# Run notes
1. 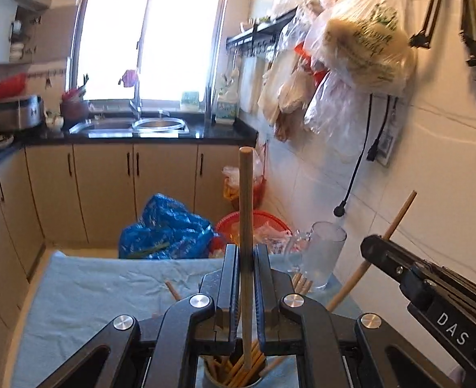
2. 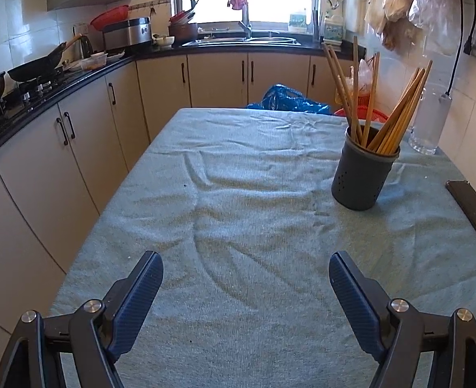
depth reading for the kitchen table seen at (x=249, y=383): 17 centimeters
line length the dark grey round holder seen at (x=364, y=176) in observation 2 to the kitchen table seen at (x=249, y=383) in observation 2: 28 centimeters
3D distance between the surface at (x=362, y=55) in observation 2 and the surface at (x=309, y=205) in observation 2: 139 centimeters
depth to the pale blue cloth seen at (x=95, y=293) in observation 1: 42 centimeters
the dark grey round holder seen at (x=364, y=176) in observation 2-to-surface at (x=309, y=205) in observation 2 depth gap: 5 centimeters
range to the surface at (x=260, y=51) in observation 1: 130 centimeters
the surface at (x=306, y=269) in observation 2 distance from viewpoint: 27 centimeters
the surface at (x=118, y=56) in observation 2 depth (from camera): 121 centimeters
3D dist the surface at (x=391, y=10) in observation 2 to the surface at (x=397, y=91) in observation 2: 38 centimeters
